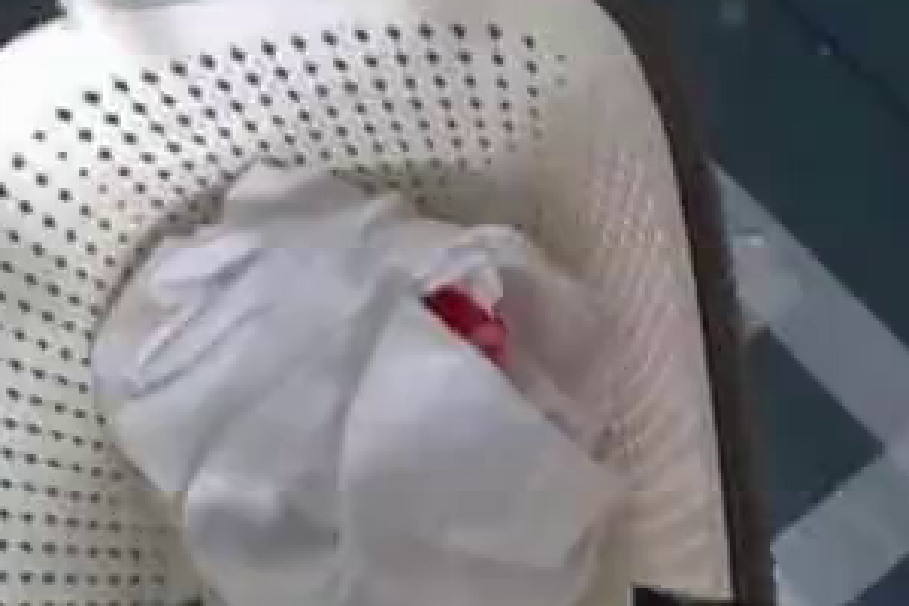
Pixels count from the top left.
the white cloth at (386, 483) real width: 9.5 inches.
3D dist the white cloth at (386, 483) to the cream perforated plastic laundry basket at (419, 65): 6.7 inches.
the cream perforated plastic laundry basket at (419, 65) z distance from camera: 15.5 inches.
